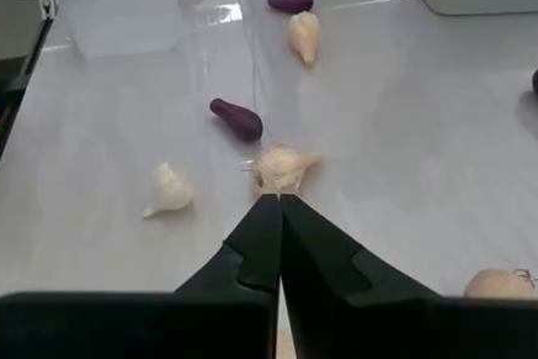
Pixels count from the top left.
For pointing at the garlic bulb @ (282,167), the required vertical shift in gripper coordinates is down.
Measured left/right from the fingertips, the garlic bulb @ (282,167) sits 1.7 cm to the right.
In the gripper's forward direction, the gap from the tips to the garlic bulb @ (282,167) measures 16.3 cm.
